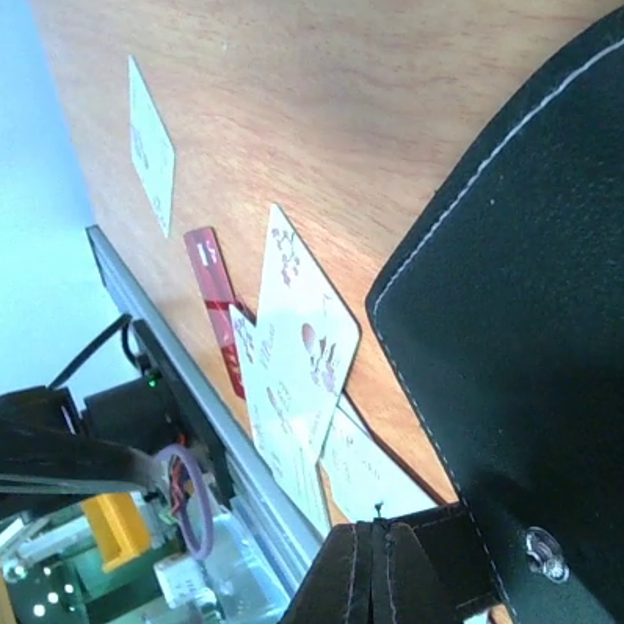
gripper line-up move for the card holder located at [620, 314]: 2.8 centimetres right / 4.5 centimetres up
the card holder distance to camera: 6.8 centimetres
